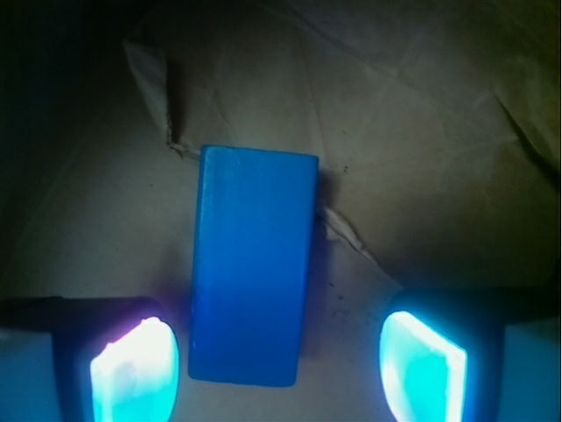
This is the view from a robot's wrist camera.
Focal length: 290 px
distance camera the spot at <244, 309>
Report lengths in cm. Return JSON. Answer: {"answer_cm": 7.7}
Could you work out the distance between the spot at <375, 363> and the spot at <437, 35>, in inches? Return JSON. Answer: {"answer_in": 4.2}
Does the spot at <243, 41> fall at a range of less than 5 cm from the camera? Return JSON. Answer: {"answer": false}
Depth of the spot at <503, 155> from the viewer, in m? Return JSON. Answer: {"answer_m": 0.087}
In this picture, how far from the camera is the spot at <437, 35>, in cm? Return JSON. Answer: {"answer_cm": 9.0}
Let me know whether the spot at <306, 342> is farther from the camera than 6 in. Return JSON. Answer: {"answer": false}
